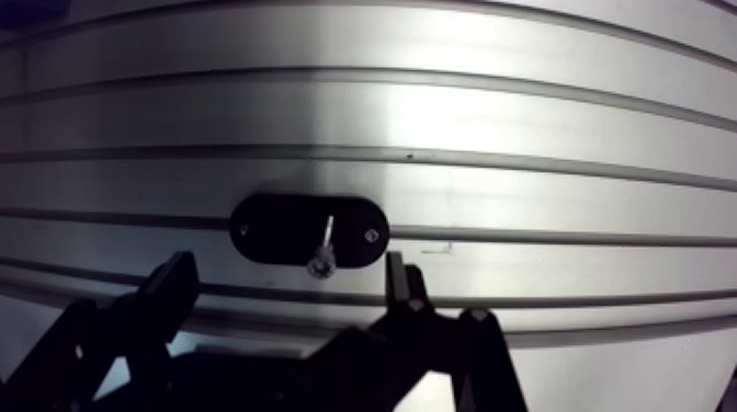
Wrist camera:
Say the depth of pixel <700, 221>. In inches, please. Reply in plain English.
Along the camera's viewing axis, pixel <700, 221> is 10.3 inches out.
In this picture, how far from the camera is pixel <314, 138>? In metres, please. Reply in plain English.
The distance from the camera to pixel <314, 138> is 0.259 metres.
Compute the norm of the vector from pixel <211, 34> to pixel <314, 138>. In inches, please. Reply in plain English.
Straight-line distance, pixel <211, 34> to pixel <314, 138>: 3.9 inches.
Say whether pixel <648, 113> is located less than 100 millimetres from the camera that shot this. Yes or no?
No.
